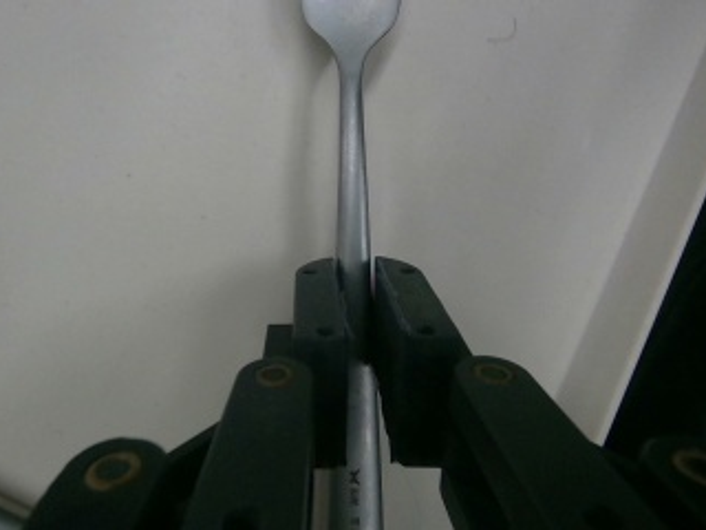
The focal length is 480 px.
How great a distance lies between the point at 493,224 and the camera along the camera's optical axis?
0.447 feet

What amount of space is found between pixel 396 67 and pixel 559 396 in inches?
4.05

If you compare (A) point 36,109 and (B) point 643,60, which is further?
(B) point 643,60

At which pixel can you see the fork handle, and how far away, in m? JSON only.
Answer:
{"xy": [351, 166], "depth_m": 0.094}

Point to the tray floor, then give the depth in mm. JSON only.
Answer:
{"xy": [91, 199], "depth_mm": 104}

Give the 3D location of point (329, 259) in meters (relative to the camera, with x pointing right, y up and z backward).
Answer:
(-0.005, 0.001, -0.098)

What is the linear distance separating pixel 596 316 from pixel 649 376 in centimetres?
6.3

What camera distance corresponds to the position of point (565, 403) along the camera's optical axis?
5.56 inches

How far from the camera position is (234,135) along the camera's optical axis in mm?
115

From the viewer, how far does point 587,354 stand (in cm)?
14.3

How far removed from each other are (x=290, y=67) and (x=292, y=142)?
0.019 m

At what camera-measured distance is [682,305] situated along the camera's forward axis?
7.78 inches

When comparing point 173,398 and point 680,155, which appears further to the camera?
point 680,155

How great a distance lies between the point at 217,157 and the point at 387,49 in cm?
5.4

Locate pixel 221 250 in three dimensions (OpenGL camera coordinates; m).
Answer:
(-0.032, 0.003, -0.113)

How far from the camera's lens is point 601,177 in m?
0.148

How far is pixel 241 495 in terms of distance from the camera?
1.82 inches

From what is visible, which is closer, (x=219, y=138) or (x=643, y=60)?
(x=219, y=138)

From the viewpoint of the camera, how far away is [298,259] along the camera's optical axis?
0.391ft
